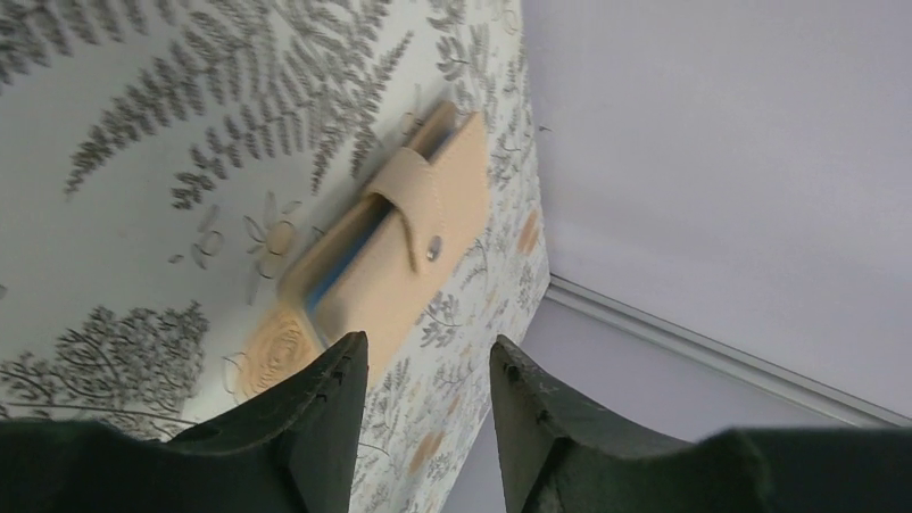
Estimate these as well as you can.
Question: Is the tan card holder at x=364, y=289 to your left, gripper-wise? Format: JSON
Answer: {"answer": true}

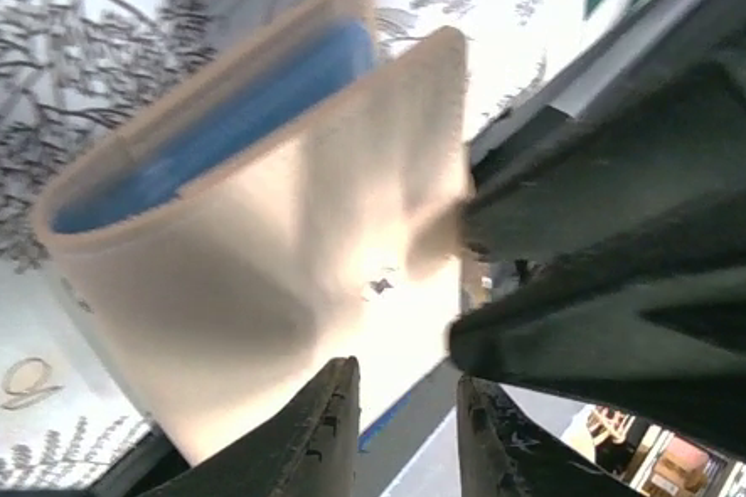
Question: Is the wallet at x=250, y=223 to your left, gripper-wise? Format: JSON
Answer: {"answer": true}

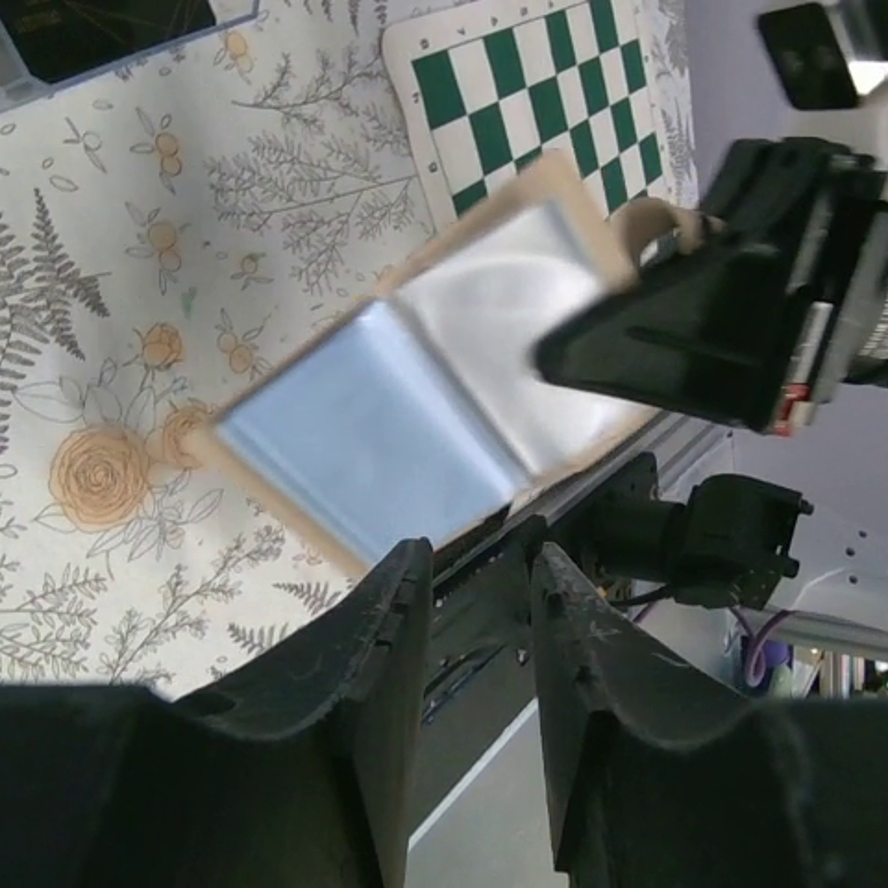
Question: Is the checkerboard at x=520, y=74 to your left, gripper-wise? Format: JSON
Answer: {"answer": false}

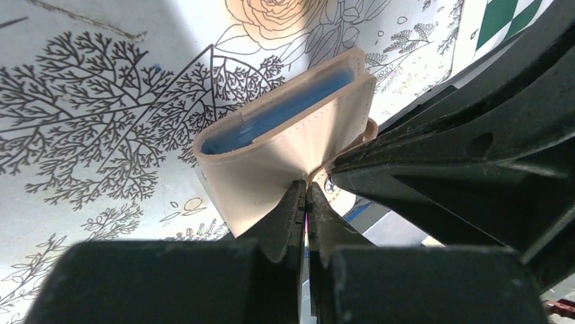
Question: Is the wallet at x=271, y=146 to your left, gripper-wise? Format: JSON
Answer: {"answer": true}

